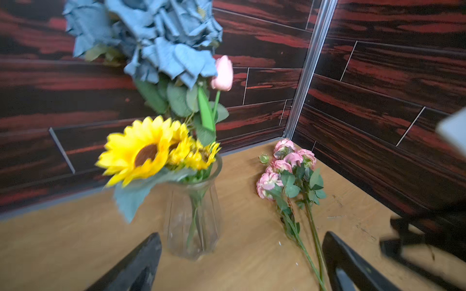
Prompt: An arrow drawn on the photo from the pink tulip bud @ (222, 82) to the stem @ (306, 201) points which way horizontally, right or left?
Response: Right

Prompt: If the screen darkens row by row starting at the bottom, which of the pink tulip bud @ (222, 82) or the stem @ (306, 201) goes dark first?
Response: The stem

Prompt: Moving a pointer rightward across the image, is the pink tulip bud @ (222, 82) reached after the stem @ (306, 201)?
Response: No

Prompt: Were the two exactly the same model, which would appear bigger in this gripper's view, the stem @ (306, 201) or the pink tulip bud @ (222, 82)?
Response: The pink tulip bud

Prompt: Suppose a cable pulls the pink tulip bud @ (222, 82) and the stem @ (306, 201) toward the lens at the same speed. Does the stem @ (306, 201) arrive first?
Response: No

